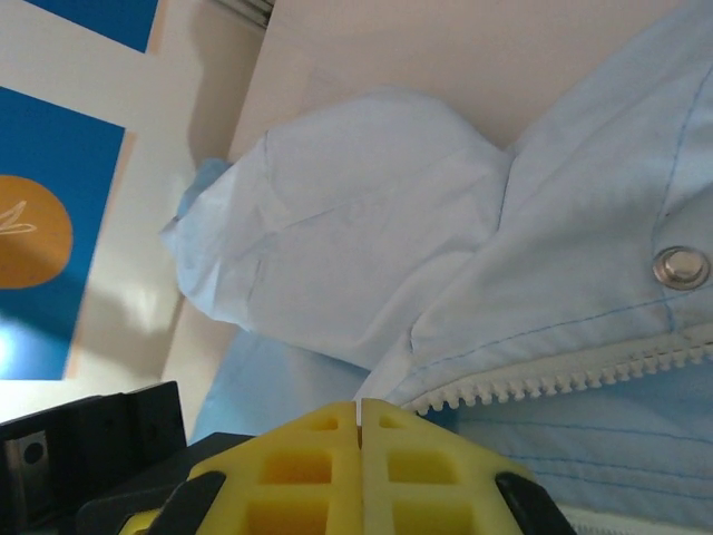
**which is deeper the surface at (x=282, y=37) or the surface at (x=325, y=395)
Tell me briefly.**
It's the surface at (x=282, y=37).

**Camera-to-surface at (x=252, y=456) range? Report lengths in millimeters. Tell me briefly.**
About 69 mm from the camera.

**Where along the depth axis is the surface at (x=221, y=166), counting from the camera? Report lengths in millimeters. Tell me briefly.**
599 mm from the camera.

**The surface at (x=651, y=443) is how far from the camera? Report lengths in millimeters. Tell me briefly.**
Its depth is about 153 mm.

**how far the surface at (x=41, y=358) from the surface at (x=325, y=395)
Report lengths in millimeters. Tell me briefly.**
564 mm or so.

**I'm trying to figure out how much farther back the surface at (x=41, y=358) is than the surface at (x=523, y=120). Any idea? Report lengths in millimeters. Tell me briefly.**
About 404 mm.

